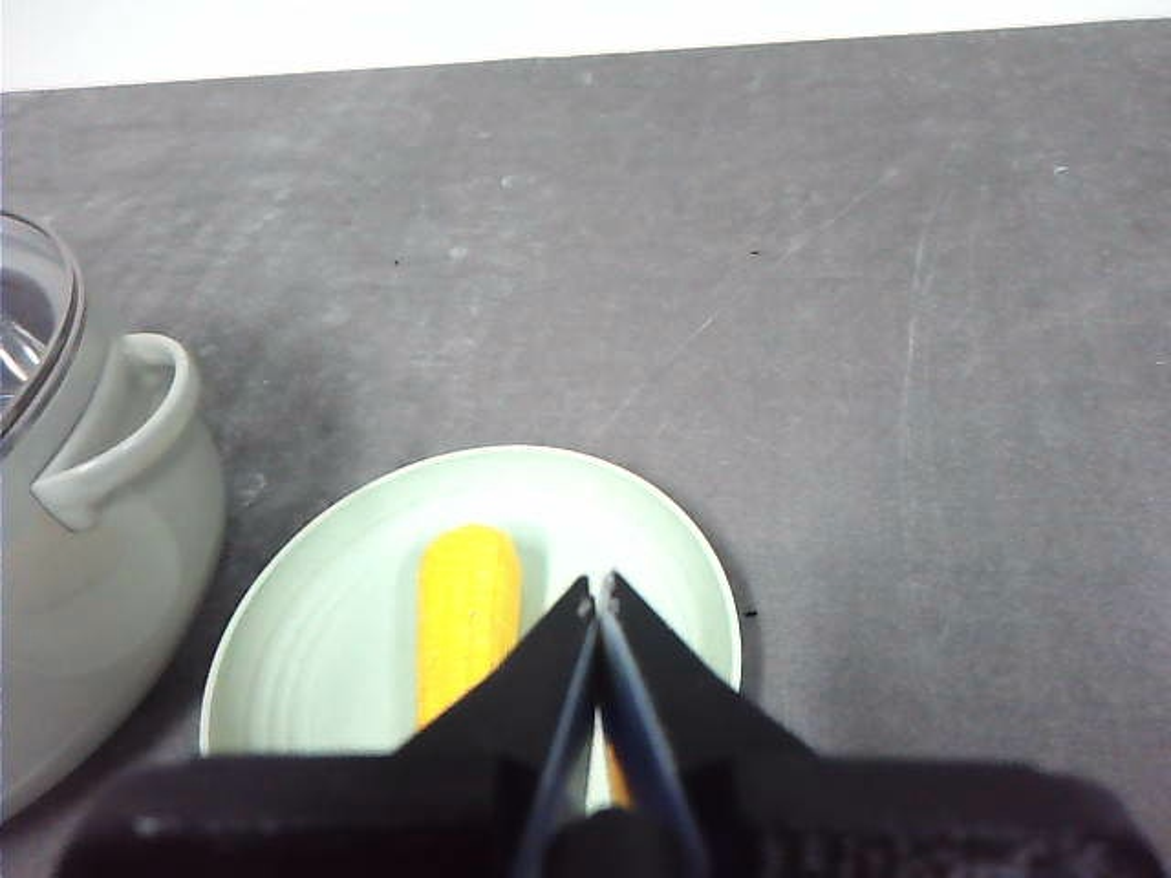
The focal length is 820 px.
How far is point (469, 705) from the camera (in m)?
0.088
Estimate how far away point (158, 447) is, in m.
0.270
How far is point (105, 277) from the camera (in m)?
0.564
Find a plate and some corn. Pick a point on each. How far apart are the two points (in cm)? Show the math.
Plate: at (328, 639), depth ≈ 34.3 cm
Corn: at (467, 613), depth ≈ 30.3 cm
Gap across the image ≈ 6.7 cm
Depth gap = 34.3 - 30.3 = 4.0 cm
Straight-line distance = sqrt(gap across the image^2 + depth gap^2) = sqrt(6.7^2 + 4.0^2) = 7.8 cm
